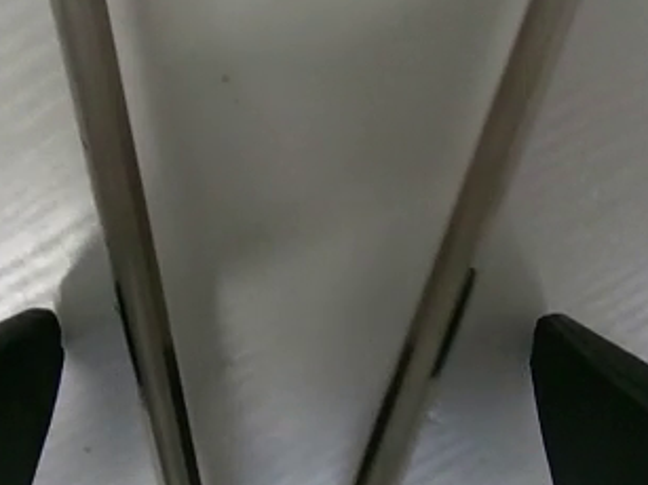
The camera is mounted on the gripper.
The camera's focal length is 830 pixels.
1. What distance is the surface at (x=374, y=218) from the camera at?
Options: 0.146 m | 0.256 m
0.146 m
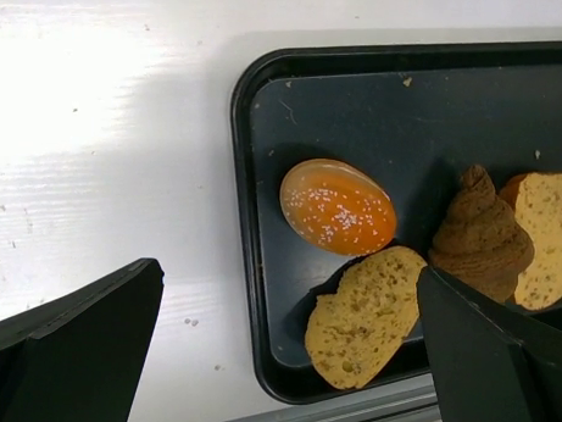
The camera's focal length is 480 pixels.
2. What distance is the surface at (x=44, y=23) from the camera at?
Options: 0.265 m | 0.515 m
0.265 m
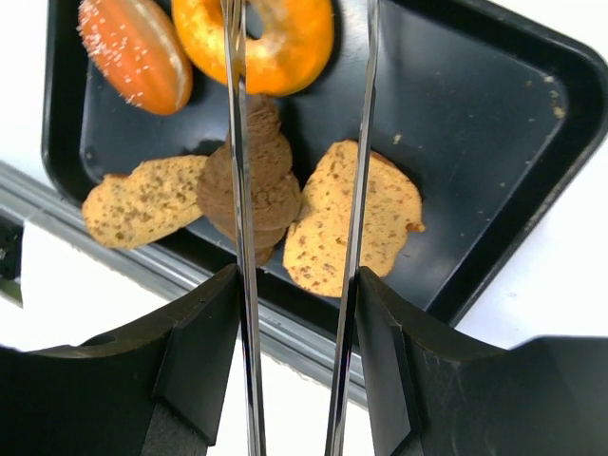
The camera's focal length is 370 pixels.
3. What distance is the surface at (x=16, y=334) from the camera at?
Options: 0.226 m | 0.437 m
0.437 m
